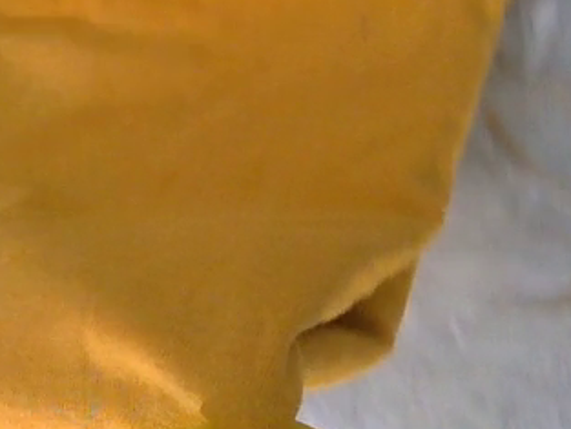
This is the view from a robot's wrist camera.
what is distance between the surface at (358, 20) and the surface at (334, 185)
Roughly 50 millimeters in a straight line.

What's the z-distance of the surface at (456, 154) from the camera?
Its depth is about 187 millimeters.

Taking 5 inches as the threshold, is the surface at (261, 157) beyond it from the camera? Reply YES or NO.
YES

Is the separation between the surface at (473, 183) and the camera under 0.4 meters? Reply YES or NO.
YES

